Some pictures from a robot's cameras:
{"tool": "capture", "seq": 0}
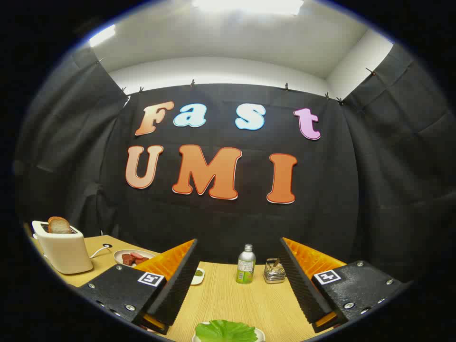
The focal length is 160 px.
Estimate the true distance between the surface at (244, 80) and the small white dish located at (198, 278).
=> 168 centimeters
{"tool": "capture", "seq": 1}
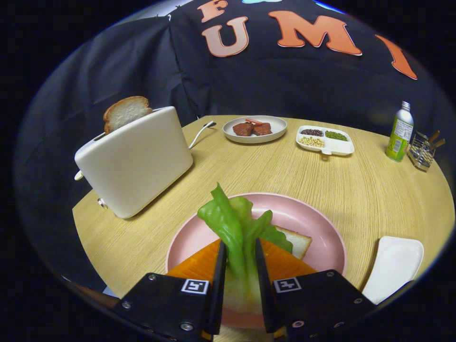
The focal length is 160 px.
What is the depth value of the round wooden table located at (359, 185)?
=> 21 centimeters
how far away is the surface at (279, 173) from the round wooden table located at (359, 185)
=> 17 centimeters
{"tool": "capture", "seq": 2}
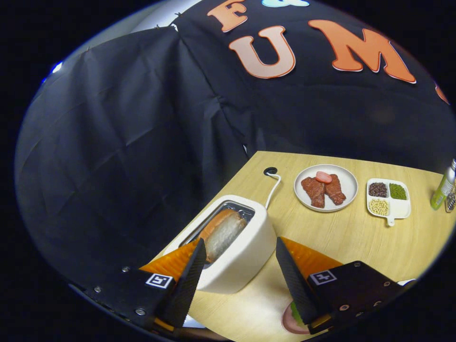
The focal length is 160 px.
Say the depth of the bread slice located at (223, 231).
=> 21 centimeters
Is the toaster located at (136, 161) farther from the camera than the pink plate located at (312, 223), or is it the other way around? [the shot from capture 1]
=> the toaster
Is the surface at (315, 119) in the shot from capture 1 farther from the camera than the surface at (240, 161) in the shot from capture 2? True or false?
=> false
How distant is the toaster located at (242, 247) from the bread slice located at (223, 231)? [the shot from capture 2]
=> 4 centimeters
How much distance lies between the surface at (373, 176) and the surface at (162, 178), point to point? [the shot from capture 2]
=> 94 centimeters
